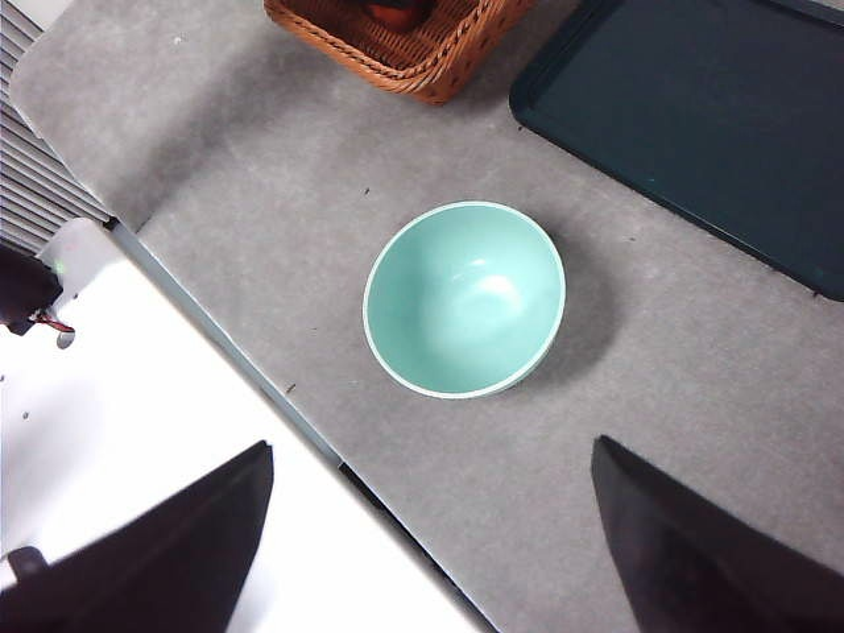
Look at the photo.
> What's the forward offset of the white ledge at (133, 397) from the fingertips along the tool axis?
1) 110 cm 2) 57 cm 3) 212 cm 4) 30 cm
4
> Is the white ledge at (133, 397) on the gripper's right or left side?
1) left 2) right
1
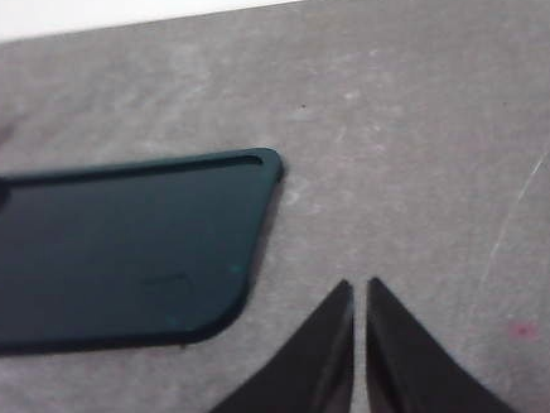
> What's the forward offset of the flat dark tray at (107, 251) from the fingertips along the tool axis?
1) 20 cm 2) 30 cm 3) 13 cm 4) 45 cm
1
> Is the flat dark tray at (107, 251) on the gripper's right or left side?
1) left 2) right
1
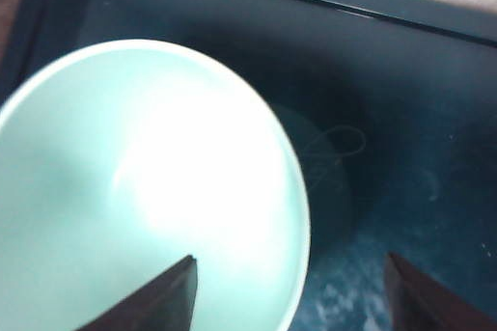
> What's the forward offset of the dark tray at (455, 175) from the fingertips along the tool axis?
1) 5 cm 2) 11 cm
1
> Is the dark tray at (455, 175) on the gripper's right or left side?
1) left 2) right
2
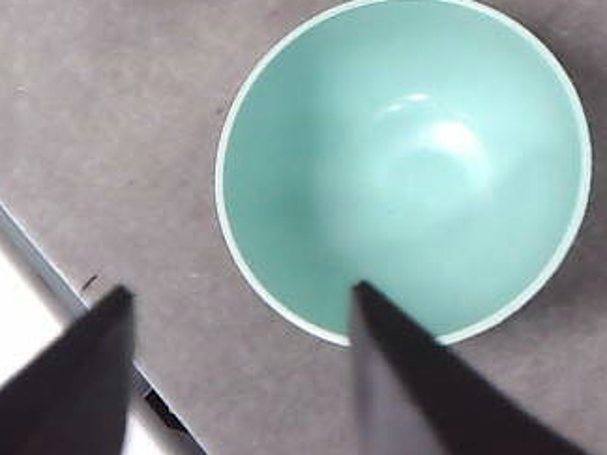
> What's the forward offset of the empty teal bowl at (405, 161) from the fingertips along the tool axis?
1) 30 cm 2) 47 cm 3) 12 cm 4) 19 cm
4
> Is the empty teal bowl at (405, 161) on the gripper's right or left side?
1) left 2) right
2
